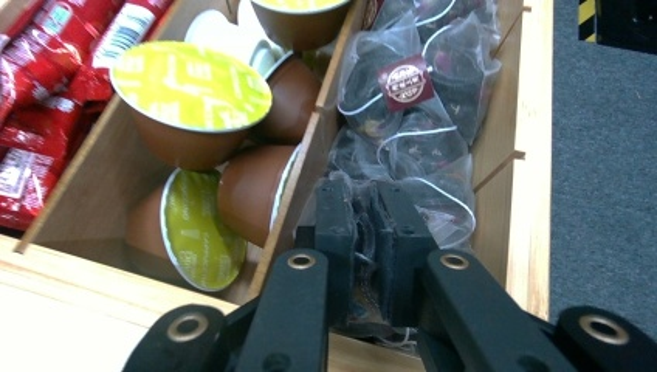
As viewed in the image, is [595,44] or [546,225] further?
[595,44]

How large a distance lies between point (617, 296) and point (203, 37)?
98.9cm

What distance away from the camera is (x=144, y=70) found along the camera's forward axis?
0.368 feet

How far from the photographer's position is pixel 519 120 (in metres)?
0.12

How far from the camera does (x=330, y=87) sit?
12.4 centimetres

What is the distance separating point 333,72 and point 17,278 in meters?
0.12

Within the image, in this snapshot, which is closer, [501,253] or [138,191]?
[501,253]

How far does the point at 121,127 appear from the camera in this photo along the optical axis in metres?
0.12

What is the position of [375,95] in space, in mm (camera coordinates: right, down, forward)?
(21, -39, 147)

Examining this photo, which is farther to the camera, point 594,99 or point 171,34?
point 594,99

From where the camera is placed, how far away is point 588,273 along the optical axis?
779mm

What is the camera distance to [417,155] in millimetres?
146

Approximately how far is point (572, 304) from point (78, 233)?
0.94 meters

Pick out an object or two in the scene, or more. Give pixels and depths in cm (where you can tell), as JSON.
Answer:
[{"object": "tea bag", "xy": [364, 233]}, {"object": "wooden box", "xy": [535, 179], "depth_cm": 10.8}]

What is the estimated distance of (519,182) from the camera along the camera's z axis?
108 millimetres

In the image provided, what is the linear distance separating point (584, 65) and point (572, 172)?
0.38m

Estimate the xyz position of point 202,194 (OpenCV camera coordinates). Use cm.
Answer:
(-5.1, 0.4, 13.6)

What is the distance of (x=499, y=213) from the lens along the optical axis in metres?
0.11
